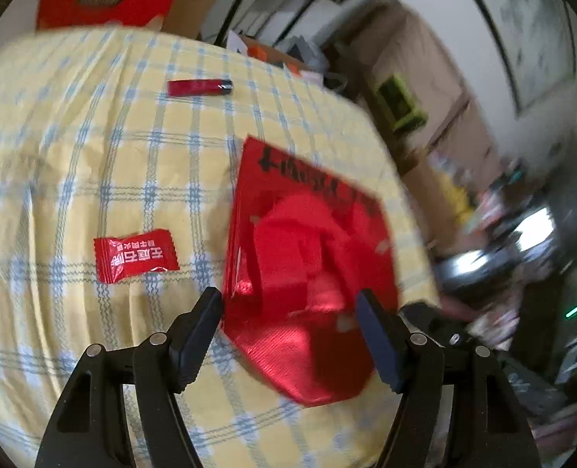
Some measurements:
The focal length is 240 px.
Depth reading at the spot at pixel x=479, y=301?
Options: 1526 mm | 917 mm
1526 mm
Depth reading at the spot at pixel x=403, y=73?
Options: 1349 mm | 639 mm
639 mm
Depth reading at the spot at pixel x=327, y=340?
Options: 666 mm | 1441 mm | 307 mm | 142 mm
142 mm
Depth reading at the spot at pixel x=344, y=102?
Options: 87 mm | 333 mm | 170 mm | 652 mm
333 mm
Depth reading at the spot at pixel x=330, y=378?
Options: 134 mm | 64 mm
134 mm
